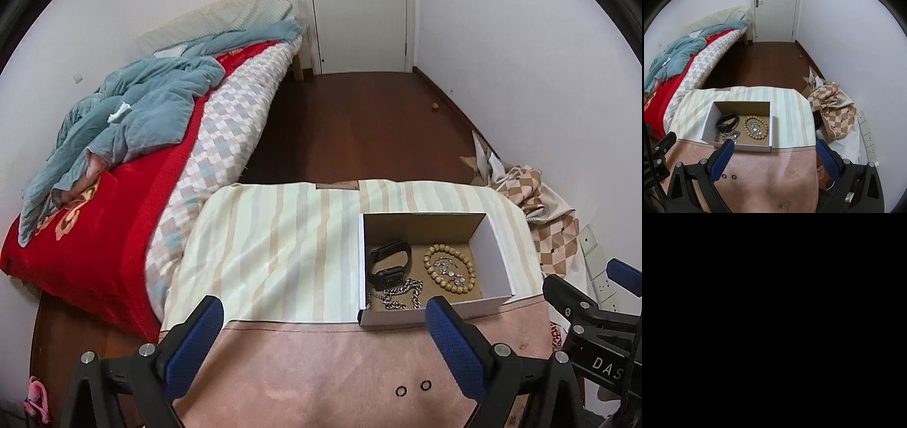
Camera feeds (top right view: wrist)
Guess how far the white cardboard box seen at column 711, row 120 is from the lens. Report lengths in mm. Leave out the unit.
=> 244
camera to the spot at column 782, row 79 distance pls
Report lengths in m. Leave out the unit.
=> 1.089
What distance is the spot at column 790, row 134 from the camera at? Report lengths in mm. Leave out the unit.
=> 286
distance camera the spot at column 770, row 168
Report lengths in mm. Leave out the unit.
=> 232
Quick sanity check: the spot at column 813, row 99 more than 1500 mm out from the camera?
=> Nope.
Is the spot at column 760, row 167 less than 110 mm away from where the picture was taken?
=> Nope.
